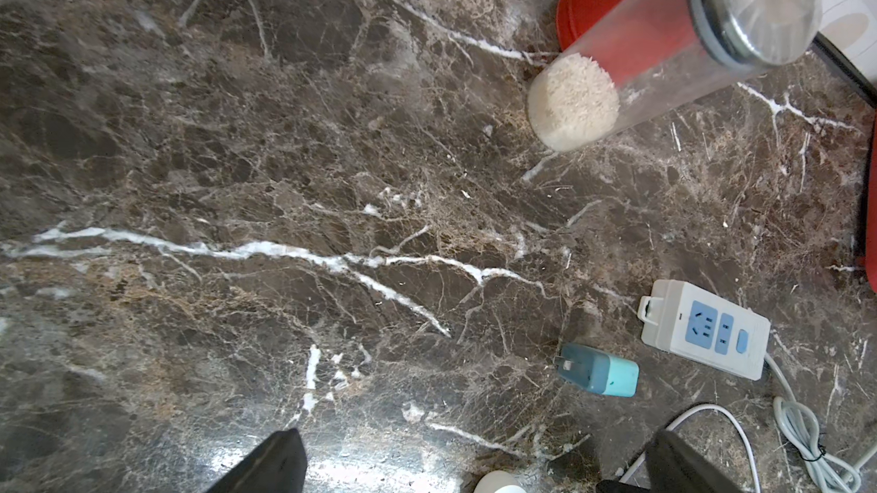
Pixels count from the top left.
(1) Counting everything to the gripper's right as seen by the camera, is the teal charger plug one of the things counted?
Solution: yes
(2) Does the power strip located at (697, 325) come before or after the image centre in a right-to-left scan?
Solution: before
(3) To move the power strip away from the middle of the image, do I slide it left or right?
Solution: right
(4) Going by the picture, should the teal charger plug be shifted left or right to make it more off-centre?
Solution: right
